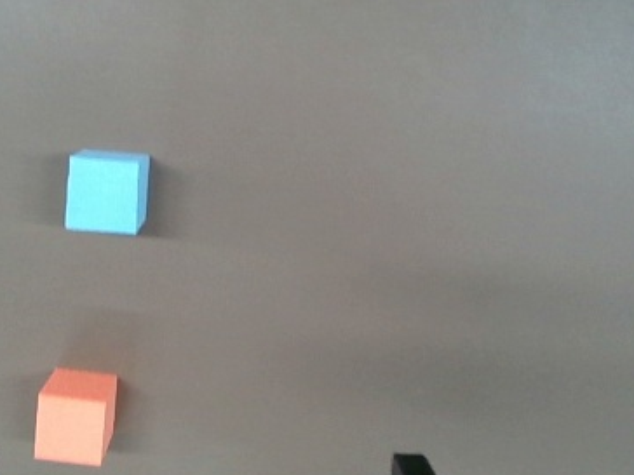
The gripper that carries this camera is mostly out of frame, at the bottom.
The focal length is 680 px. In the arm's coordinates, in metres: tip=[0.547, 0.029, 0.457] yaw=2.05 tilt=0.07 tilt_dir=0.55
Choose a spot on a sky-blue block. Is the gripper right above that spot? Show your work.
Sky-blue block: at (107, 181)
Going straight down, the gripper lands at: (225, 198)
Gap right in the picture ≈ -0.094 m
Gap up in the picture ≈ 0.023 m
Picture right, in the arm's axes = (cos(yaw), sin(yaw)) = (cos(2.05), sin(2.05)) = (-0.461, 0.887)
Picture up, in the arm's axes = (-sin(yaw), cos(yaw)) = (-0.887, -0.461)
Move = gap right × picture right + gap up × picture up = -0.094 × (-0.461, 0.887) + 0.023 × (-0.887, -0.461) = (0.023, -0.094) m
Target = tip + move = (0.547, 0.029) + (0.023, -0.094) = (0.570, -0.065) m
Distance to move = √(0.023² + (-0.094)²) = 0.097 m
Lined up (within 0.02 m)? 0.097 ≥ 0.02, so no
